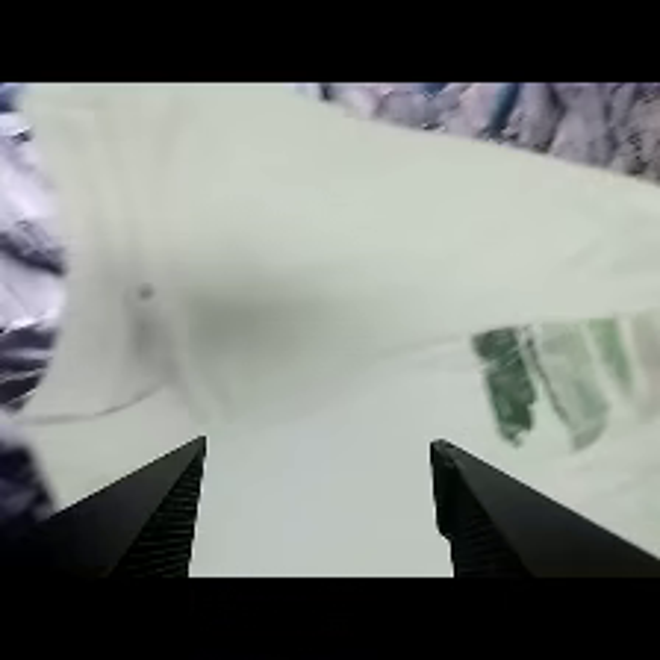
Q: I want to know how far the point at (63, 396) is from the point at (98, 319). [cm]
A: Looks like 3.9 centimetres.
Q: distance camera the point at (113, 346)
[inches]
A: Depth: 13.3 inches.
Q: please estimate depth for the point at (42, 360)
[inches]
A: Roughly 12.7 inches.
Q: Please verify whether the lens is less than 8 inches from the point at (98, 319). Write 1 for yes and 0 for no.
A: 0
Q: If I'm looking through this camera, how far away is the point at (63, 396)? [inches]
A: About 13.0 inches.
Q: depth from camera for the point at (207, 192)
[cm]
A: I'd estimate 34.9 centimetres.
